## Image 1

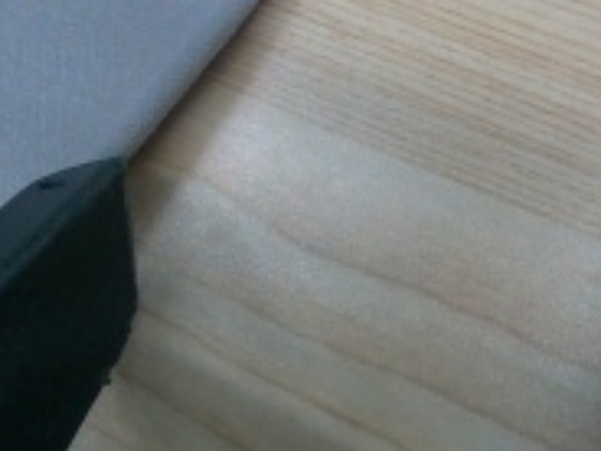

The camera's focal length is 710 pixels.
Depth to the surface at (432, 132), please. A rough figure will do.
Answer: 11 cm
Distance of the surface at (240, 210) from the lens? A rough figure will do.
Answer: 11 cm
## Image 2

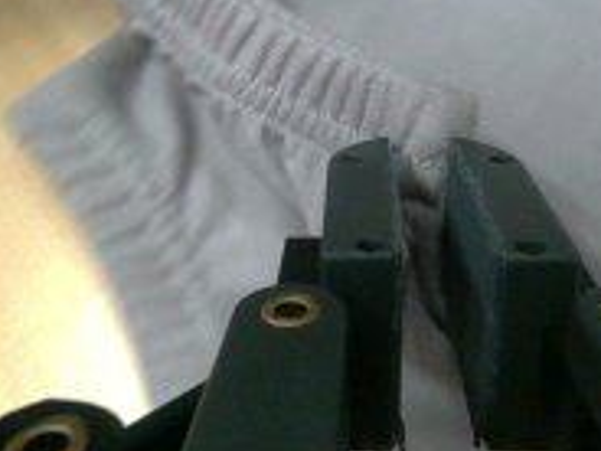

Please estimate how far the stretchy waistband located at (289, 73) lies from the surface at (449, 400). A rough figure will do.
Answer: 8 cm
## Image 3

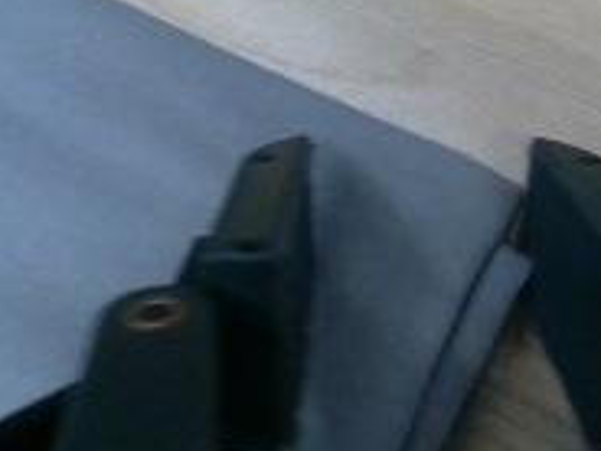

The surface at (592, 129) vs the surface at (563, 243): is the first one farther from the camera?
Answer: yes
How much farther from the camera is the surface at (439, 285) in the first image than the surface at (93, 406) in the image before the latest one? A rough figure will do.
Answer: 4 cm
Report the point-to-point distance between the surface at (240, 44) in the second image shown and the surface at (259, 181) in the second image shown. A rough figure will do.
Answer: 3 cm
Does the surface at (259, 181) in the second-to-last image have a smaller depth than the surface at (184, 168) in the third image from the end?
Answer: no
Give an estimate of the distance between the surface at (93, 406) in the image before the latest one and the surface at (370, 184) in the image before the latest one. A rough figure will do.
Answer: 4 cm
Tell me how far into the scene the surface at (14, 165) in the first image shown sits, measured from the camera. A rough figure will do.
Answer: 10 cm
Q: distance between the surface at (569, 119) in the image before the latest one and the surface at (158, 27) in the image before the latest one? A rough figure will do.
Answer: 10 cm
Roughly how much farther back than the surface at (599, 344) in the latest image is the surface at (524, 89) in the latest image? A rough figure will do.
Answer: 5 cm
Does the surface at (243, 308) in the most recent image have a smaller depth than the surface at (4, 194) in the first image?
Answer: yes
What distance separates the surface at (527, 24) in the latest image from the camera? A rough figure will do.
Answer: 13 cm
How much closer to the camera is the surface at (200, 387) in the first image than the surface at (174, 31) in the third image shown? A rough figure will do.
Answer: 3 cm
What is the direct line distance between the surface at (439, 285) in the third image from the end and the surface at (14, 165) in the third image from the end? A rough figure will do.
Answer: 6 cm
